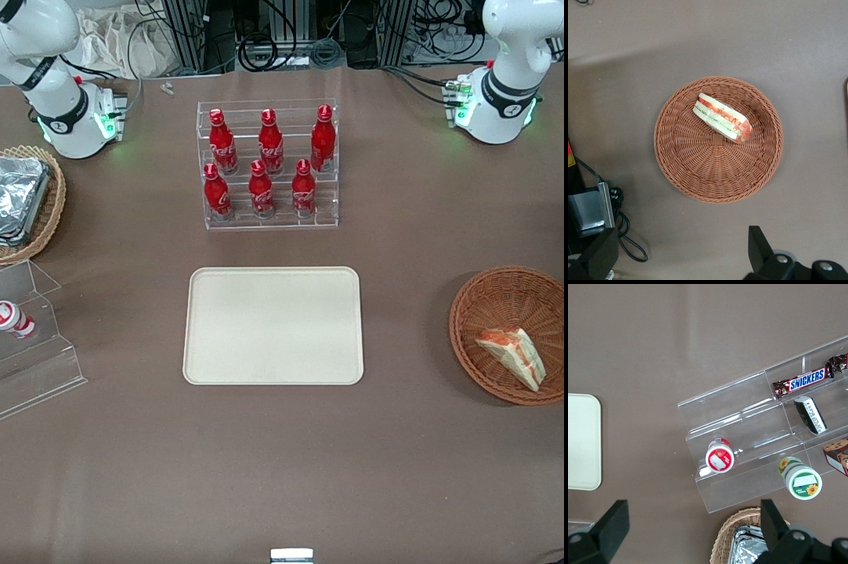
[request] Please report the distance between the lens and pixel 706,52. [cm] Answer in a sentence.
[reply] It's about 53.4 centimeters away.
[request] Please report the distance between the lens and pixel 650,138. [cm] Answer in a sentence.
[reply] It's about 57.5 centimeters away.
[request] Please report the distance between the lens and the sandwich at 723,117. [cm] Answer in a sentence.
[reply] It's about 45.6 centimeters away.
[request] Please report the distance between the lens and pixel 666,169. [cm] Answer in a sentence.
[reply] It's about 53.4 centimeters away.
